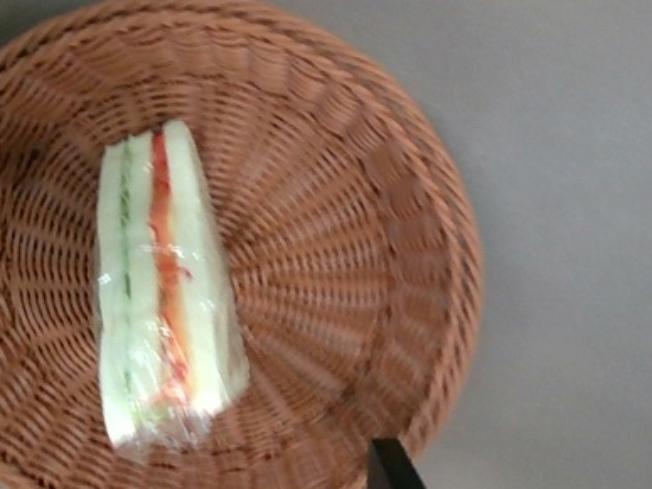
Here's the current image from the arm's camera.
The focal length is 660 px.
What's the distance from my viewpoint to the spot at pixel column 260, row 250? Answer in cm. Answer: 35.6
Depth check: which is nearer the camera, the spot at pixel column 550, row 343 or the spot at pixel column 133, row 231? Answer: spot at pixel column 133, row 231
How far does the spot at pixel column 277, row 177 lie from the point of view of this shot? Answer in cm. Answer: 34.8
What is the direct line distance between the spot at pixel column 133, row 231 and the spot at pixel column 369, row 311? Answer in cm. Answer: 14.2
